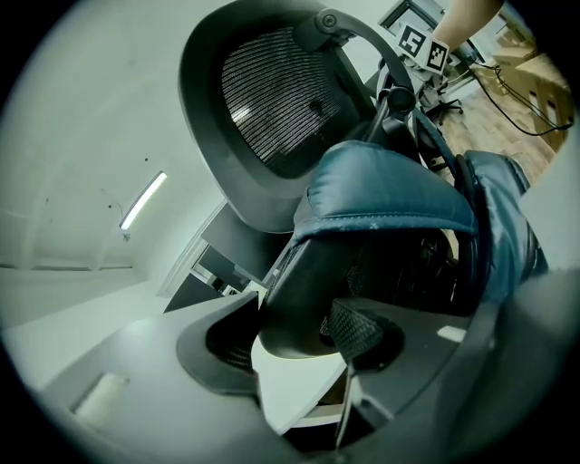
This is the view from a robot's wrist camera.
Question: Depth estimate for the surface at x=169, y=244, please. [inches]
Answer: The surface at x=169, y=244 lies at roughly 101.0 in from the camera.

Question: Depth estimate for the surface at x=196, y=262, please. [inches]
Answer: The surface at x=196, y=262 lies at roughly 114.2 in from the camera.

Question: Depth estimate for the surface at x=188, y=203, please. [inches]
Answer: The surface at x=188, y=203 lies at roughly 106.7 in from the camera.

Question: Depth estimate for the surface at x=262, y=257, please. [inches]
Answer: The surface at x=262, y=257 lies at roughly 18.9 in from the camera.

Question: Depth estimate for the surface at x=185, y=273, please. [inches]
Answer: The surface at x=185, y=273 lies at roughly 108.9 in from the camera.

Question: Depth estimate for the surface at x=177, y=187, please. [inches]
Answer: The surface at x=177, y=187 lies at roughly 95.7 in from the camera.

